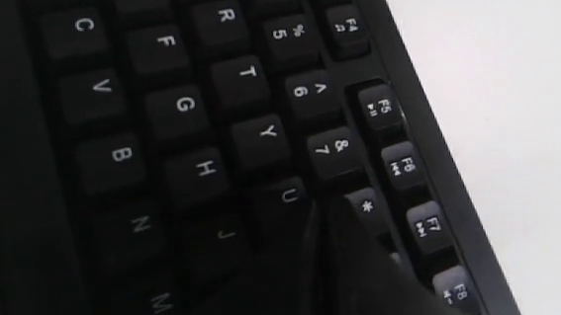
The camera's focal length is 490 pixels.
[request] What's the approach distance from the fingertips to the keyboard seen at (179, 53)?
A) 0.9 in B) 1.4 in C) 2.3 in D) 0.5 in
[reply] B)
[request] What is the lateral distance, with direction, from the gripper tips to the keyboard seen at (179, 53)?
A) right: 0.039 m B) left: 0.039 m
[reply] B)
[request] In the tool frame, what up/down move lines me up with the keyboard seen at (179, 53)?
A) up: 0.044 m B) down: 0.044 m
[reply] A)
